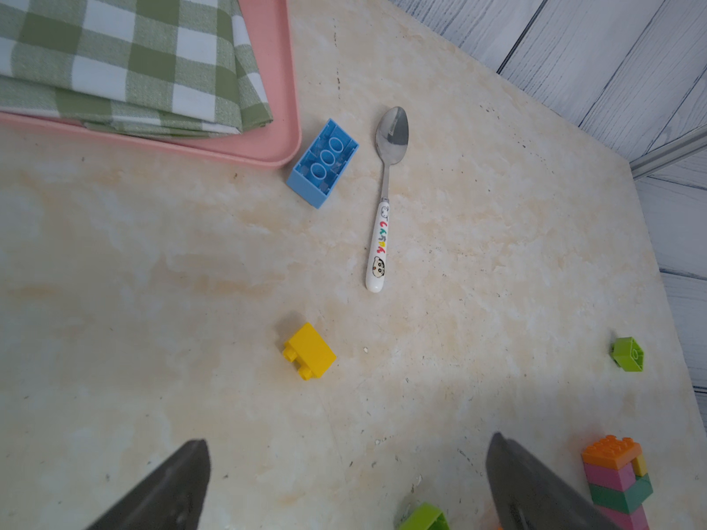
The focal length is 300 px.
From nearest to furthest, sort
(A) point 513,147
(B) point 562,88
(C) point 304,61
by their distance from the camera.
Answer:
(C) point 304,61
(A) point 513,147
(B) point 562,88

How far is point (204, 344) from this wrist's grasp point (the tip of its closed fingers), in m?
0.126

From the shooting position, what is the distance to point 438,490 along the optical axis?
0.763 ft

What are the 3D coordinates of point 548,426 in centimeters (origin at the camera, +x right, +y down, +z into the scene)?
(20.9, 16.3, 32.1)

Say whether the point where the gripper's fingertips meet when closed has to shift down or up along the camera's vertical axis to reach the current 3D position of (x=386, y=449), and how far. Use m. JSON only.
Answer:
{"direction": "down", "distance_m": 0.076}

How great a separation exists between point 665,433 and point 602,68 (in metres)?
0.541

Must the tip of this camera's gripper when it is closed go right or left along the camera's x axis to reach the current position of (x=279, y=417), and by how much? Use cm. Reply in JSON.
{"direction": "left", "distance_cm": 4.5}

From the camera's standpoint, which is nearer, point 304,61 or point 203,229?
point 203,229

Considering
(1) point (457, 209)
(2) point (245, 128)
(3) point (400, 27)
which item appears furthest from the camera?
(3) point (400, 27)

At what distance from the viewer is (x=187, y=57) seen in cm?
20.6

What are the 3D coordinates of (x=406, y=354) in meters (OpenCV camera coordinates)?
(0.045, 0.073, 0.254)

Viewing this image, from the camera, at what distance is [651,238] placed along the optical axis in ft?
2.122

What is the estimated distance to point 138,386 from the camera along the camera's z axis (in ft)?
0.518

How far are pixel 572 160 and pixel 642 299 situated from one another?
257 millimetres

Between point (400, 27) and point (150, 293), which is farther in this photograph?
point (400, 27)

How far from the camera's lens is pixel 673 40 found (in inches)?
19.05

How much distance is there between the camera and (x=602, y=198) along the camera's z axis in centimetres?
57.0

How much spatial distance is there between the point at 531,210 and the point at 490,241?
0.117m

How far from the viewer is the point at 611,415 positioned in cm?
38.9

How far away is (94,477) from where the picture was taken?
0.138 meters

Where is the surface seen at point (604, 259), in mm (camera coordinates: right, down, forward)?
(408, -8, 504)

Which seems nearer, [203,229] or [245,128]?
[203,229]

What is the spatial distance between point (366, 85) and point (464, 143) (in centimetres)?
14.7

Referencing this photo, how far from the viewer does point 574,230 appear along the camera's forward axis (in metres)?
0.477

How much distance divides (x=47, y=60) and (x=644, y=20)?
686mm

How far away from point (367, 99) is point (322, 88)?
0.053m

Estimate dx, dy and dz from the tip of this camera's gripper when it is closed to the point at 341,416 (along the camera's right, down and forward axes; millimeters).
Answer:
(-5, 48, 118)
